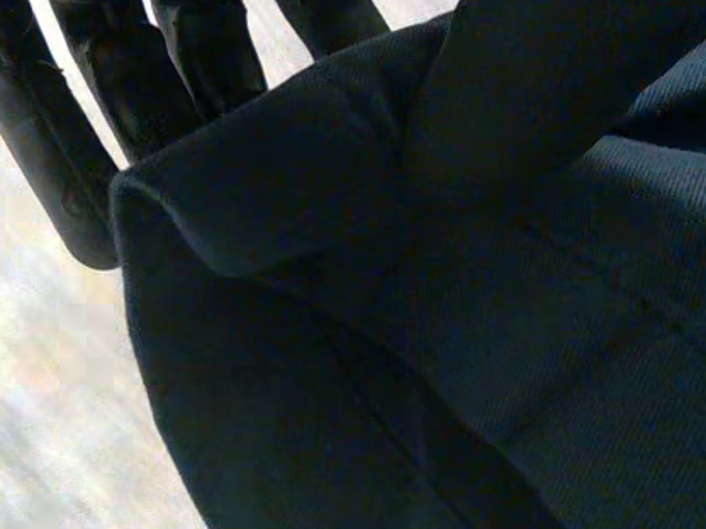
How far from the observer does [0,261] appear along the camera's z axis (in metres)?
0.609

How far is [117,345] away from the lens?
24.92 inches

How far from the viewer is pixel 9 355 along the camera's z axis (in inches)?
24.09

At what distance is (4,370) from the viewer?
2.004 ft

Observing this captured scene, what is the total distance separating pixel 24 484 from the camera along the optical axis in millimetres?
616

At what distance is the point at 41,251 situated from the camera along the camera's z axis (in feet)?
2.025

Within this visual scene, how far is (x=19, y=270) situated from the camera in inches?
24.12

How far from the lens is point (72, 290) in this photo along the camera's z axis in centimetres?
62.4

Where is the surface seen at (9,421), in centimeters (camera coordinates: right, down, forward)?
(-33.2, 15.3, 61.3)

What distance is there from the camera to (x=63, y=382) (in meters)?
0.623
